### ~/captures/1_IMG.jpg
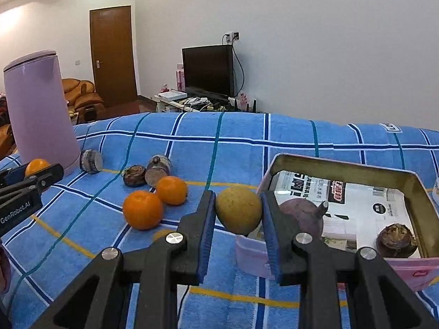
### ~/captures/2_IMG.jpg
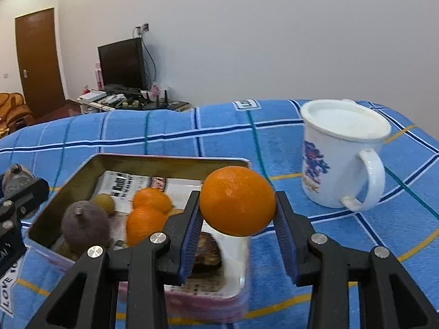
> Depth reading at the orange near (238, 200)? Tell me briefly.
About 10 cm.
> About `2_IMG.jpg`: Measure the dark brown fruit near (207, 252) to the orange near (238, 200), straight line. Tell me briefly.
Somewhere around 8 cm.
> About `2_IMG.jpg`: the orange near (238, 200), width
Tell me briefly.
Maybe 4 cm.
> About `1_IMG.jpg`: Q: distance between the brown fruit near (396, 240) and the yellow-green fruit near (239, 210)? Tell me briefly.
Best guess: 17 cm.
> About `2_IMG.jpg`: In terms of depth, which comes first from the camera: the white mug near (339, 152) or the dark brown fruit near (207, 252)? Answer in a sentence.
That would be the dark brown fruit.
